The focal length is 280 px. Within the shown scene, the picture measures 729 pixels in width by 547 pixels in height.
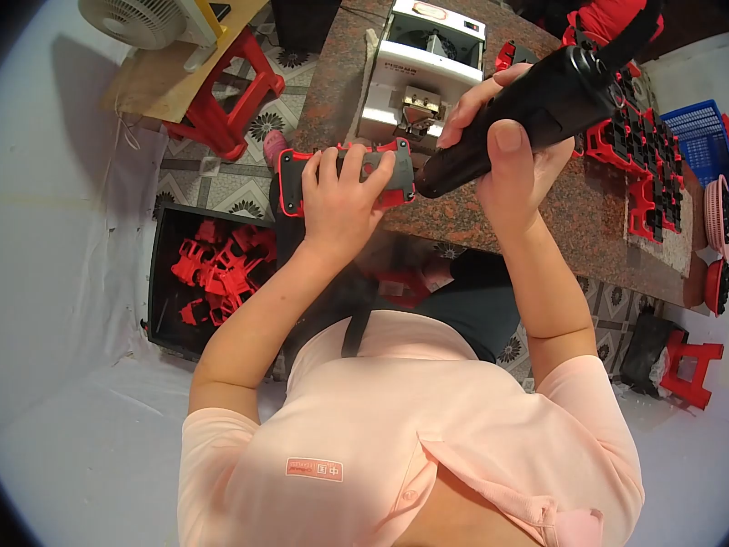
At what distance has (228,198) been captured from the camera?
1.021 m

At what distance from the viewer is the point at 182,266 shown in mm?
810

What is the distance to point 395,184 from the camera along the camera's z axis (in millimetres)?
309

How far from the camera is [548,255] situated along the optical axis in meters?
0.205

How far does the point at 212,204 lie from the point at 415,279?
86.0 cm

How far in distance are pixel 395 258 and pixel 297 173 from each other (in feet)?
2.683

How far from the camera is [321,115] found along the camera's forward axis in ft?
1.227

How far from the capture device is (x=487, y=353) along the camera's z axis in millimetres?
494

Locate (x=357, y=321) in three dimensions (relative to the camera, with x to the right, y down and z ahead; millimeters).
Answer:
(-10, 70, 404)

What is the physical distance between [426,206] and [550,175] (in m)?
0.273

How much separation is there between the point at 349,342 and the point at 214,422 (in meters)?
0.206

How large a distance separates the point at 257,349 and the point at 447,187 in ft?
0.842

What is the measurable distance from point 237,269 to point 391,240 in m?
0.563

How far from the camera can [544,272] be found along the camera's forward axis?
21.2 cm

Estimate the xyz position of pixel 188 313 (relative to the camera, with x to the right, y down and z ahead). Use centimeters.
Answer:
(-62.5, 13.8, 84.7)

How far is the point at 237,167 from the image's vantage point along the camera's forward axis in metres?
1.022

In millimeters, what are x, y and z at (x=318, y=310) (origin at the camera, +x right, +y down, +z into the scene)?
(-76, 61, 463)

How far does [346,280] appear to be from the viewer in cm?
51.2
